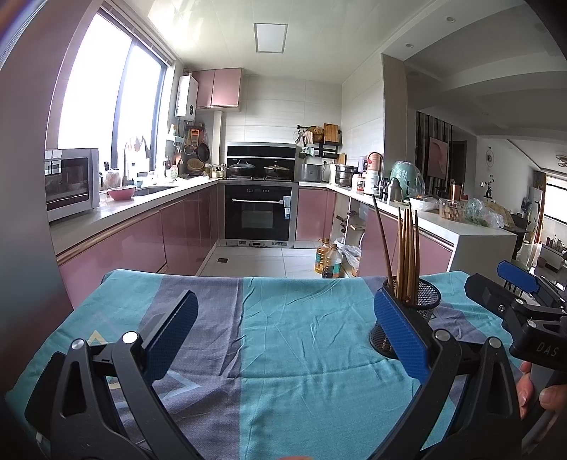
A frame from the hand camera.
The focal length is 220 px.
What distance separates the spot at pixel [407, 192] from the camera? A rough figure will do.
151 centimetres.

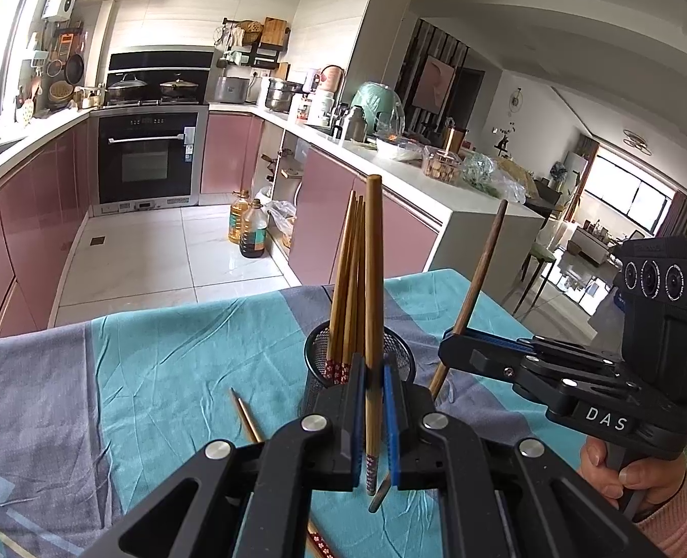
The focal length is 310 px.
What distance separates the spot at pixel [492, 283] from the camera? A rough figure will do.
99 centimetres.

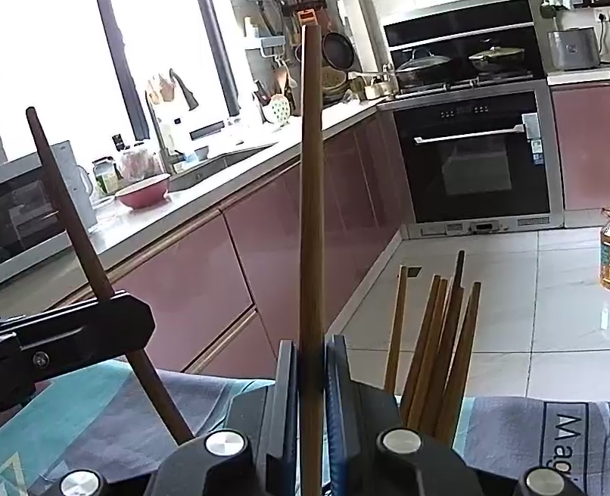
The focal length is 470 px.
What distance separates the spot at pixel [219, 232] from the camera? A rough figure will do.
124 centimetres.

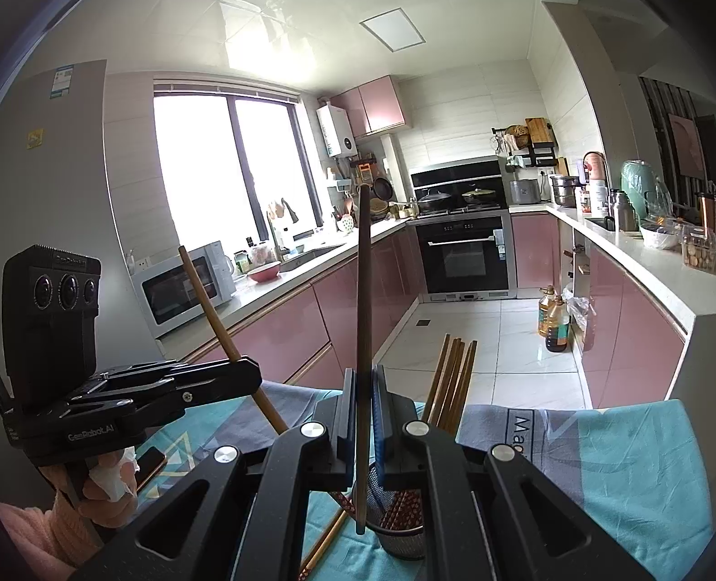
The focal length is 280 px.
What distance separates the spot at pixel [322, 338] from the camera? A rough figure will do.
129 centimetres.

